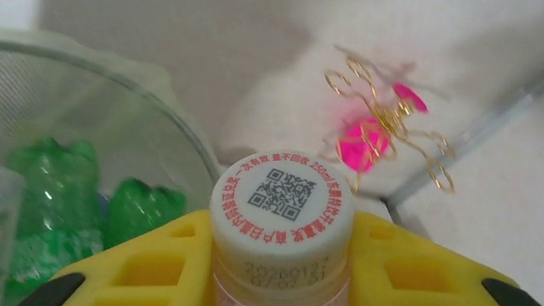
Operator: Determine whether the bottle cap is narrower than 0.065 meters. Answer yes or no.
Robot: yes
